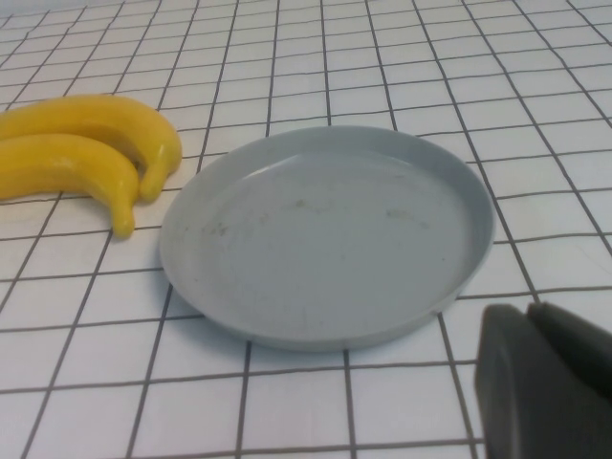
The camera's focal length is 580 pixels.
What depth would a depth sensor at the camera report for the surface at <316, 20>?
Roughly 61.3 cm.
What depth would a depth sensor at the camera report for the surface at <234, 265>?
Roughly 34.1 cm.
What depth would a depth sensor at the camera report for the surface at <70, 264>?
Roughly 36.2 cm.
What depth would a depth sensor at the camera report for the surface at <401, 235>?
Roughly 34.4 cm.
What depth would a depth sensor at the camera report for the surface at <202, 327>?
Roughly 31.0 cm.
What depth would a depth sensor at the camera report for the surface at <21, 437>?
Roughly 27.2 cm.
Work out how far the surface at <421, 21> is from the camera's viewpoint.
Roughly 58.0 cm.
